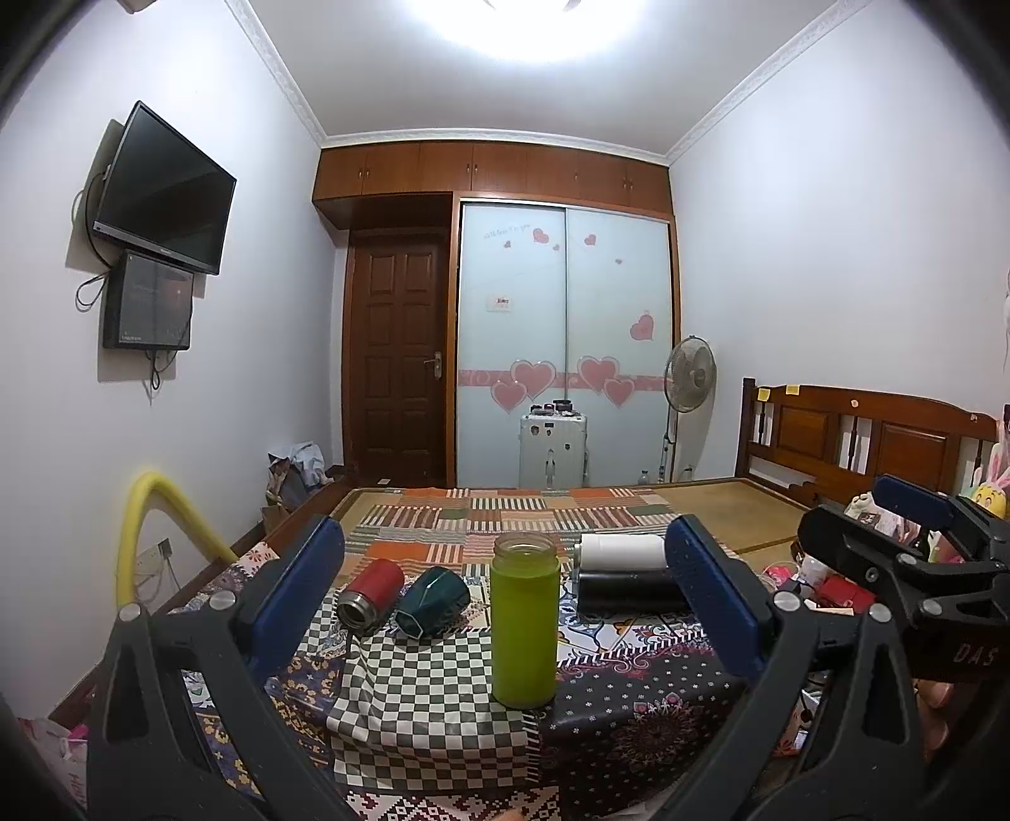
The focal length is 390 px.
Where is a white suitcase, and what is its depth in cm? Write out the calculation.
Pixel: (553, 449)
Edges: (520, 451), (586, 452)
Apparent size = √((586 - 520)² + (452 - 451)²) = 66 px
Actual size ≈ 35.4 cm
Depth = focal length · actual size / apparent size = 390 · 35.4 / 66 = 209.2 cm
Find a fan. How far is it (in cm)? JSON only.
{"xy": [689, 379], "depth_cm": 193.1}
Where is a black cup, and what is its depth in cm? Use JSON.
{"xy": [629, 591], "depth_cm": 43.9}
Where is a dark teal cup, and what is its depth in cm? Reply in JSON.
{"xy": [433, 600], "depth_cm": 40.9}
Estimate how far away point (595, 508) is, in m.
1.395
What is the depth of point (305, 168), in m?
1.897
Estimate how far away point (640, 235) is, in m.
2.355
